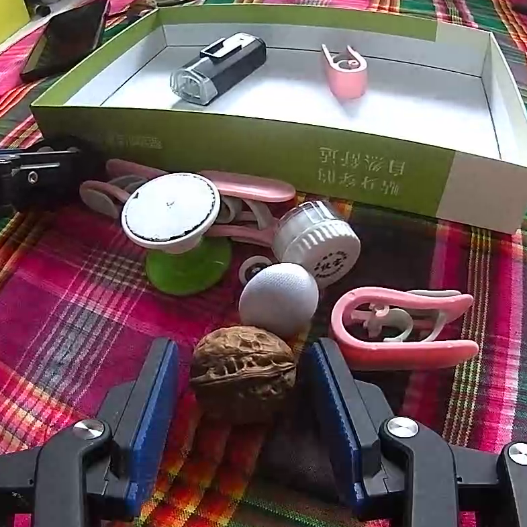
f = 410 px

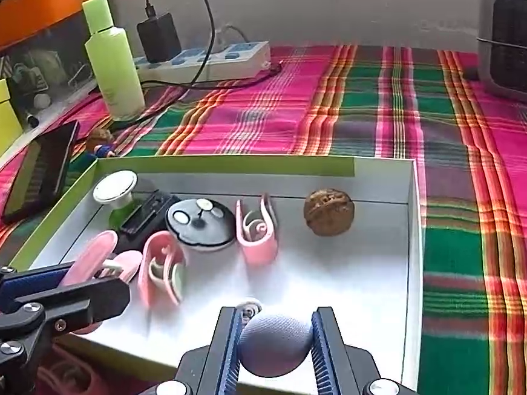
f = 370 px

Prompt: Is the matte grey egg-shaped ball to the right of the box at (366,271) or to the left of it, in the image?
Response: left

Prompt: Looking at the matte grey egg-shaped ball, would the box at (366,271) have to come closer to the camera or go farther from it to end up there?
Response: closer

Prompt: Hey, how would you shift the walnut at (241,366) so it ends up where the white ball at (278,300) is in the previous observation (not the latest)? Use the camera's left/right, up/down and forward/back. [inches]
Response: right 0.4; up 0.6; forward 0.5

